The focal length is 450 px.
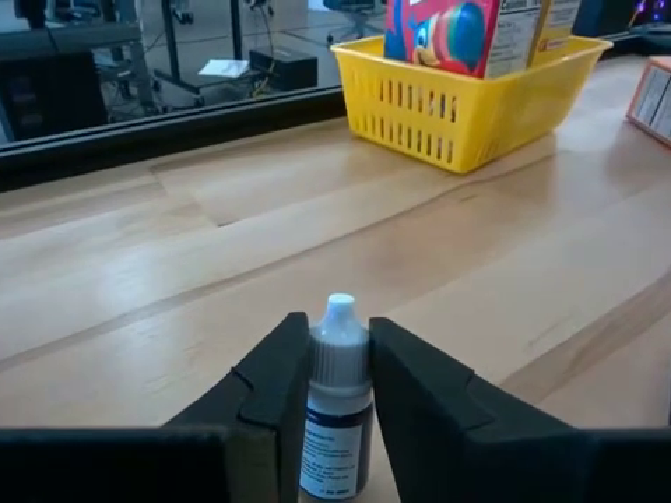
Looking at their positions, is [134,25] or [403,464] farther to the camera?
[134,25]

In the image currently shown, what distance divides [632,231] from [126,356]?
0.249 m

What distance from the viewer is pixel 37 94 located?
2.072 m

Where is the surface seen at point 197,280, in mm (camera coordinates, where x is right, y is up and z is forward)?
(-62, -13, 200)

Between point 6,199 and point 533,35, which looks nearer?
point 6,199

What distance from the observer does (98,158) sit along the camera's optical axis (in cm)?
28.2

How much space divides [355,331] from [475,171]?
22.3 cm

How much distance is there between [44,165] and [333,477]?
0.261m

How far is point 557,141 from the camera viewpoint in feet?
1.094

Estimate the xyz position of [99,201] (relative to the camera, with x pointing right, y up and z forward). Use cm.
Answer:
(-13.7, 2.9, 25.2)

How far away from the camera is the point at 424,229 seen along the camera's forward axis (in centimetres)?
23.9

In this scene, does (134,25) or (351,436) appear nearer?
(351,436)

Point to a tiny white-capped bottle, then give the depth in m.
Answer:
(334, 391), 0.099 m

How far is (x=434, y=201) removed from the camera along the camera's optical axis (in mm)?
263

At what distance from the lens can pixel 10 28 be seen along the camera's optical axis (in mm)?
2034

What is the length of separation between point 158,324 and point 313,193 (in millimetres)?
126

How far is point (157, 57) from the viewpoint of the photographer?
2980 mm

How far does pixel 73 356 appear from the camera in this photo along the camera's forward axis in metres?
0.162
